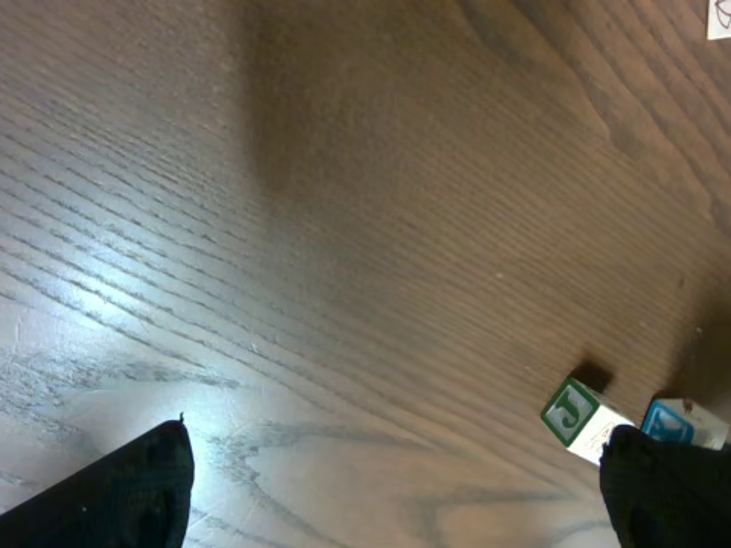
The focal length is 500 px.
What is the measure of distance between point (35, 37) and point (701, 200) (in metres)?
0.306

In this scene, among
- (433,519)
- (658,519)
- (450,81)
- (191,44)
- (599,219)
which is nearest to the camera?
(658,519)

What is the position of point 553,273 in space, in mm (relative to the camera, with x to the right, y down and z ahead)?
(96, 0, 248)

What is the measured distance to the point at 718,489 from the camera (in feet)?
0.210

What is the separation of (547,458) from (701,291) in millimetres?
134

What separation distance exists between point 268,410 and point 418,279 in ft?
0.306

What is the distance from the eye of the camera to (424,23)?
7.77 inches

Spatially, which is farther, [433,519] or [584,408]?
[433,519]

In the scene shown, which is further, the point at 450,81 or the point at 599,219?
the point at 599,219

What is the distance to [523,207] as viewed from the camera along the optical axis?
0.762 ft

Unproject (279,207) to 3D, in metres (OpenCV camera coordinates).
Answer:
(-0.035, -0.027, 0.207)

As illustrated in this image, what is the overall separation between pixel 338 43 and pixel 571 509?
0.988 feet

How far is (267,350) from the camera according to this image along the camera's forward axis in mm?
226

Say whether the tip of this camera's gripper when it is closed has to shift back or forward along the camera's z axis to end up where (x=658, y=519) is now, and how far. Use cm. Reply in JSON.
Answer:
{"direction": "back", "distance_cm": 2.2}

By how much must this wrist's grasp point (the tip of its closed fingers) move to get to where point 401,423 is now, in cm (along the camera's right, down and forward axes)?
(1.3, 4.3, 16.0)

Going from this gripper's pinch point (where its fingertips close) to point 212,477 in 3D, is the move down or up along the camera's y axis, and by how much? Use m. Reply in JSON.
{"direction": "down", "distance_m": 0.063}

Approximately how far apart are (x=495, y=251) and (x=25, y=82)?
7.76 inches

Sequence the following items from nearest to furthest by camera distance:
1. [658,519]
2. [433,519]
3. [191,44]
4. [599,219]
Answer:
[658,519], [191,44], [599,219], [433,519]

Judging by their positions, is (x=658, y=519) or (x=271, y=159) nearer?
(x=658, y=519)

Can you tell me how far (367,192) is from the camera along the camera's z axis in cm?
21.3

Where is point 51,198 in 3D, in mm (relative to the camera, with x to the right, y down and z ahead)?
(-115, -28, 188)

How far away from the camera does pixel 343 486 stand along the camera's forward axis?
25.8cm

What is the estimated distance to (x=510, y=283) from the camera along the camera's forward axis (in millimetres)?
243

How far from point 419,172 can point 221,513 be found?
0.625 ft

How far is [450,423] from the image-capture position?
0.860ft

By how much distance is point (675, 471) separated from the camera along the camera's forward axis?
7.1cm

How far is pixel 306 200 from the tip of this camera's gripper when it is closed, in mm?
134
